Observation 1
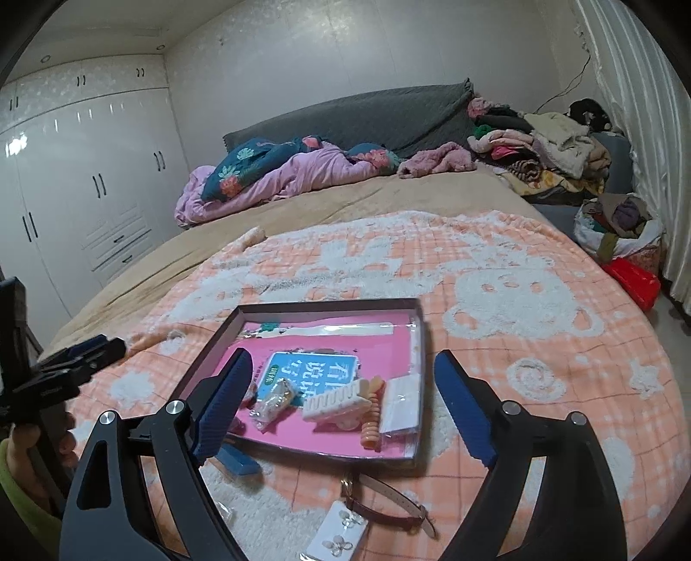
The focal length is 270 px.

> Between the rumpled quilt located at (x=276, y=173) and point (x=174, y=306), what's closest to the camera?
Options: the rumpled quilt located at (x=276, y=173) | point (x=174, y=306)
point (x=174, y=306)
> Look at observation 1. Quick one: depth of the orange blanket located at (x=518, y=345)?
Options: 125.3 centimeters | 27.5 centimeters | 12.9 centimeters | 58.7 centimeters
27.5 centimeters
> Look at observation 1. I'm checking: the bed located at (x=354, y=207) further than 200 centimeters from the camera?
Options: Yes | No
No
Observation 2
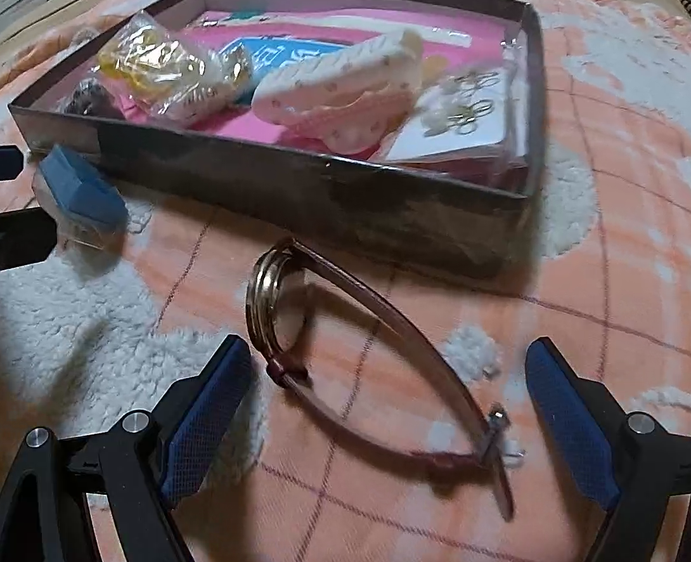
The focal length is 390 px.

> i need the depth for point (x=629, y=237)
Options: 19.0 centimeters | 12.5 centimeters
12.5 centimeters
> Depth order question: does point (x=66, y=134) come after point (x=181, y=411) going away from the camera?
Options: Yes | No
Yes
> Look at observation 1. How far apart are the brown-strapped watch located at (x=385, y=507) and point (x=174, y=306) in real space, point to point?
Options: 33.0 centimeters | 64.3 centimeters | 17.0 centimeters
64.3 centimeters
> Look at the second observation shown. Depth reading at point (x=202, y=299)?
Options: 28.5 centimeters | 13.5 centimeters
13.5 centimeters
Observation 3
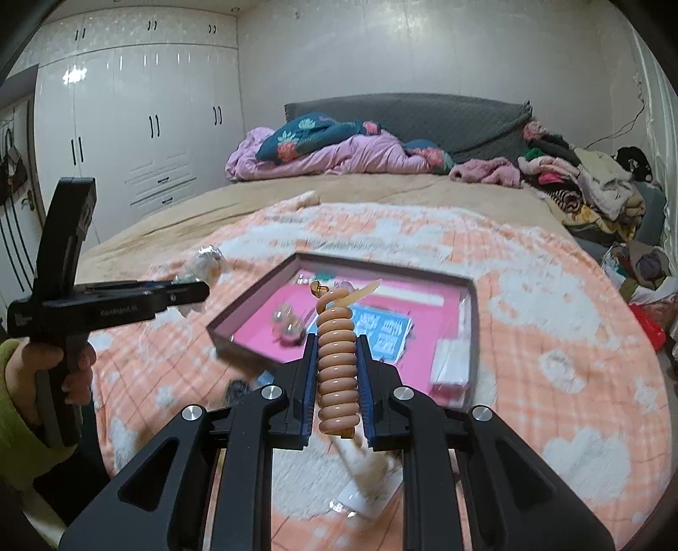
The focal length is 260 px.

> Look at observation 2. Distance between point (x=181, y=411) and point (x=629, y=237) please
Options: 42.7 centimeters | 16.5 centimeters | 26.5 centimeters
16.5 centimeters
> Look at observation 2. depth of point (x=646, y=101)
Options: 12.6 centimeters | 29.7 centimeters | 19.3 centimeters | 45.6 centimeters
19.3 centimeters
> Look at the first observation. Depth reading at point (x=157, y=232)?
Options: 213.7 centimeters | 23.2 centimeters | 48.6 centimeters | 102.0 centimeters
213.7 centimeters
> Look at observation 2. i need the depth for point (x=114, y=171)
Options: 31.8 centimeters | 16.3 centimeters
16.3 centimeters
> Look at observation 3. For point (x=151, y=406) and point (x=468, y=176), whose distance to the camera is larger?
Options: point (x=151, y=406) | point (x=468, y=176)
point (x=468, y=176)
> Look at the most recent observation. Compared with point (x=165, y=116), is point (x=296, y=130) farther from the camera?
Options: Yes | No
No
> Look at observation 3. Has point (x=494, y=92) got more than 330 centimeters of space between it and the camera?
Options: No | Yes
No
